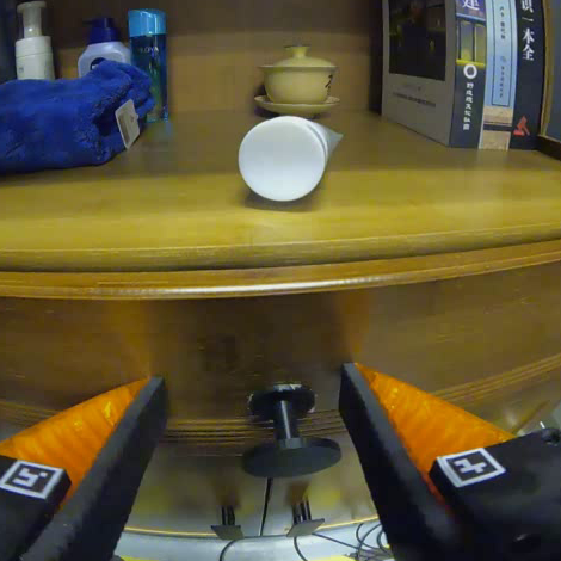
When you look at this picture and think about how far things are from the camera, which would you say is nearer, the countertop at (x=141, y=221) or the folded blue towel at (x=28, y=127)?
the countertop
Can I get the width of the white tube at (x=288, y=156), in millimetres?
37mm
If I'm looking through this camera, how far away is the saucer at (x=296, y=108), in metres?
0.371m
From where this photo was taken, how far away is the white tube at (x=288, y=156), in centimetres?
15.5cm
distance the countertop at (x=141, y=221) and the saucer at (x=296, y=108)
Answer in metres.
0.268m
